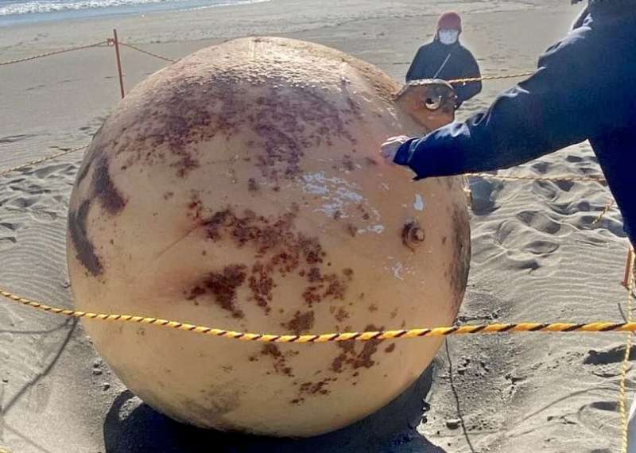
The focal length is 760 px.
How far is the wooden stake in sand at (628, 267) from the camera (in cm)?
406.6
